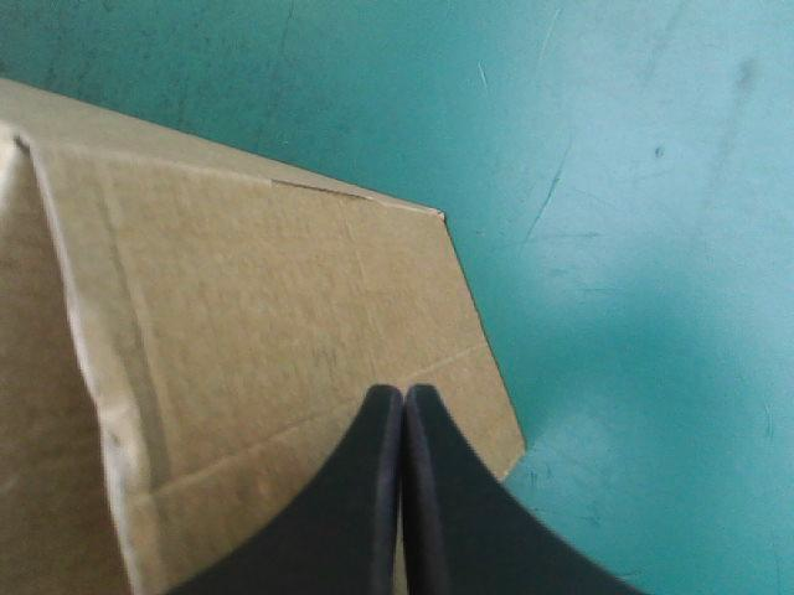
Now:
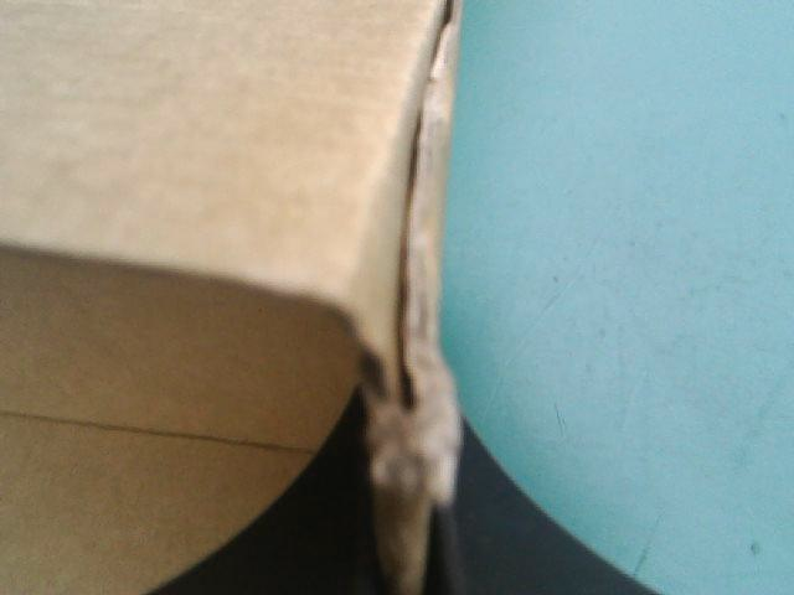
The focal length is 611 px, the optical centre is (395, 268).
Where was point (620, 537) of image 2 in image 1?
[537, 187]
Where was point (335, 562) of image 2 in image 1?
on the gripper
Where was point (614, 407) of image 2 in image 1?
[531, 77]
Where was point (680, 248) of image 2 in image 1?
out of view
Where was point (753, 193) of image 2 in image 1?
out of view
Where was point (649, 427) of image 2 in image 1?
[561, 88]
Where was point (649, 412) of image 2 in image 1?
[562, 75]
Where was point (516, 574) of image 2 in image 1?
on the gripper
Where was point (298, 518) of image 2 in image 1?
on the gripper
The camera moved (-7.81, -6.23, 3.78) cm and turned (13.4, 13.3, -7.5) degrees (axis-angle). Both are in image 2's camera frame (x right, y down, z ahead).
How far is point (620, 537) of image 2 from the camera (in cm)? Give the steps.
In image 1: (537, 187)
Lens distortion: small
Without the rotation = (537, 187) rotated by (-13.4, -13.3, 7.5) degrees = (392, 341)
Shift in x = 392 − 620 = -228 px
Pixels from centre = 392 − 395 = -3 px
Depth = (focal length × move right − pixels from centre × move ahead) ÷ shift = (611 × (-7.81) − (-3) × 3.78) ÷ (-228) = (-4771.91 − (-11.34)) ÷ (-228) = -4760.57 ÷ (-228) = 20.9 cm
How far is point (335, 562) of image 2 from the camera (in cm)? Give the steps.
In image 1: it moves with the camera, so can't triangulate
Depth by eye ≈ 6.4 cm
